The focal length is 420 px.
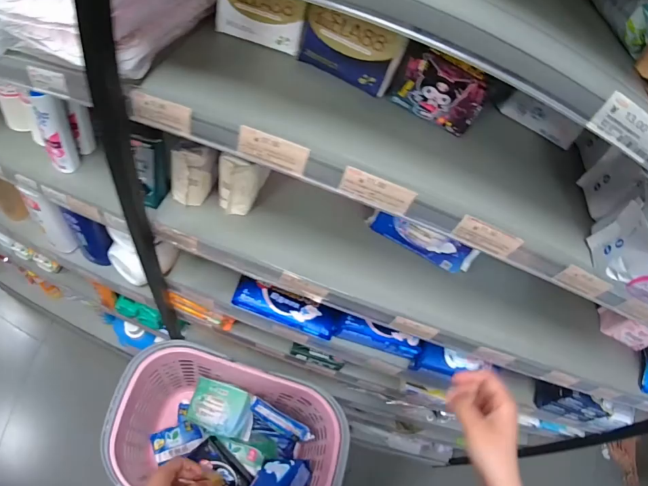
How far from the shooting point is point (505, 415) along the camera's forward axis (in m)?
0.374

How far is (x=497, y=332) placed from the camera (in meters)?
0.482

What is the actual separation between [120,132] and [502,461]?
474mm

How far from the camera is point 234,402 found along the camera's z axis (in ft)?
2.492

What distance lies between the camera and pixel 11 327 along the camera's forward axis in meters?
1.177

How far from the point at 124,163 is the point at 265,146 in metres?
0.146

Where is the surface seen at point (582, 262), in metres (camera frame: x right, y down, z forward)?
(0.235, 0.016, 0.328)

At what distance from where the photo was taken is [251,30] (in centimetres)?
36.8

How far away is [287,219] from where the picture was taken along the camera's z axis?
0.520m

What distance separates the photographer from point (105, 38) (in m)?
0.238

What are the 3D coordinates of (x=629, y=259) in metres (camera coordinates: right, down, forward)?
(0.261, 0.013, 0.286)

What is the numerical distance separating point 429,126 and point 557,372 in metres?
0.373

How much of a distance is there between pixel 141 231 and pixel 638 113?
18.78 inches

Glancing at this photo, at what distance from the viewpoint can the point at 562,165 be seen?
0.400 meters

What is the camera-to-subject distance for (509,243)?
31.4 cm

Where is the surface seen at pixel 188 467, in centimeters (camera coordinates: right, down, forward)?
(-17.5, 28.6, 45.8)
